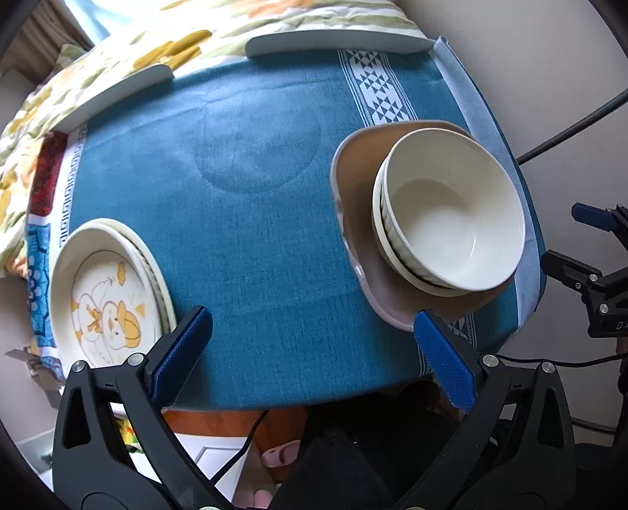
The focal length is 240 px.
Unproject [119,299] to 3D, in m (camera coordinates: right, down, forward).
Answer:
(-0.176, 0.053, 0.161)

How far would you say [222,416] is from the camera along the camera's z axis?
78.3cm

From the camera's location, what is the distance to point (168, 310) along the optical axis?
150mm

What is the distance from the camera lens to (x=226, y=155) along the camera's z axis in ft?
0.701

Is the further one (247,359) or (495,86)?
(495,86)

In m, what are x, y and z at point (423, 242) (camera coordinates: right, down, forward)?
(0.077, 0.001, 0.159)

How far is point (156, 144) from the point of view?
21.3 cm

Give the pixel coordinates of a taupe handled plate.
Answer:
(353,176)

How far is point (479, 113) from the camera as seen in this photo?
8.10 inches

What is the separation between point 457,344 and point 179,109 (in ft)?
1.070

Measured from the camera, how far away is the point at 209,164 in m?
0.211

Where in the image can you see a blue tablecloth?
(251, 220)

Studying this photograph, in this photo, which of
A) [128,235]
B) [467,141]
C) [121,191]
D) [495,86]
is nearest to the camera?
[467,141]

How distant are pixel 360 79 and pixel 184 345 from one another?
30.5 centimetres

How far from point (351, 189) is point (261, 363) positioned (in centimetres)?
15.3

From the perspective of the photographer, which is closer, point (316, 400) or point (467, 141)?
point (467, 141)

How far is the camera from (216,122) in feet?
0.724

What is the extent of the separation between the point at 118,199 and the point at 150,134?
8.4 cm

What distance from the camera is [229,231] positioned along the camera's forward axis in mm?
199
